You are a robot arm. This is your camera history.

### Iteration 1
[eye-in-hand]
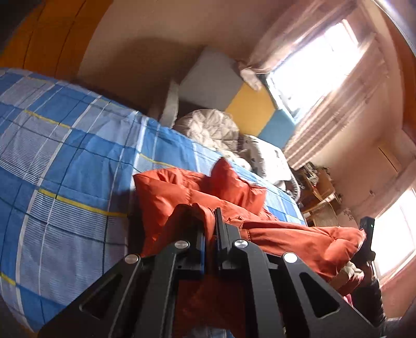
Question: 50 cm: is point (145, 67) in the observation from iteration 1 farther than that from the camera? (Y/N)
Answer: Y

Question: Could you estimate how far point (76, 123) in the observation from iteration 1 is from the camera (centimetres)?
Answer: I'd say 24.4 cm.


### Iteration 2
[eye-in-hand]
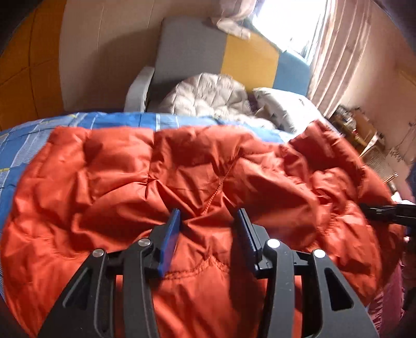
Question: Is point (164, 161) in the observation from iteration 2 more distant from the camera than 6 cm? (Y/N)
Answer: Y

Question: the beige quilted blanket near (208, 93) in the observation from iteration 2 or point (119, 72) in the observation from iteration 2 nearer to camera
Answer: The beige quilted blanket near (208, 93) in the observation from iteration 2, by the look of it.

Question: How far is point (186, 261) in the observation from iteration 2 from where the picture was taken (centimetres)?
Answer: The camera is 9.6 cm from point (186, 261) in the observation from iteration 2.

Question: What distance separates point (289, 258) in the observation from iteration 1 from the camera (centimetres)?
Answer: Close to 6.1 cm.

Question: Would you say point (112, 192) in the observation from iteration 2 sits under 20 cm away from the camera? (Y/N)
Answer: Y

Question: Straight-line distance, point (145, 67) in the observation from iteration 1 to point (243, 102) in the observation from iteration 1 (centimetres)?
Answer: approx 81.7 cm

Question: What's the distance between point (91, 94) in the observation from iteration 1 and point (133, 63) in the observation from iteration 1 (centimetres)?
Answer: 94.8 cm

